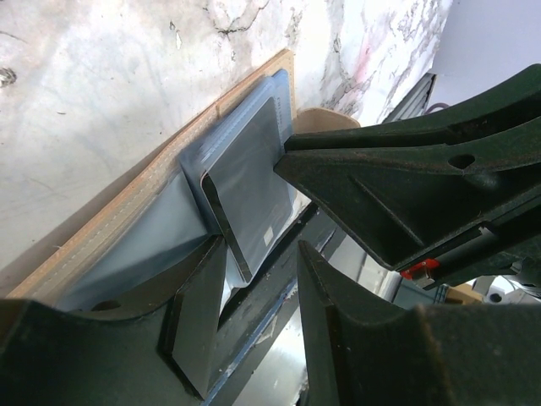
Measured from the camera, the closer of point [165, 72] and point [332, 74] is point [165, 72].
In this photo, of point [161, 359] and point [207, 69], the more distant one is point [207, 69].
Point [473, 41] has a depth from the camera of 576 millimetres.
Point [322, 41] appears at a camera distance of 189 millimetres.
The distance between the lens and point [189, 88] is 115 millimetres.
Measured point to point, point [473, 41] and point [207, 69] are 641 millimetres apart.
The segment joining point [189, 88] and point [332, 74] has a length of 135 millimetres.
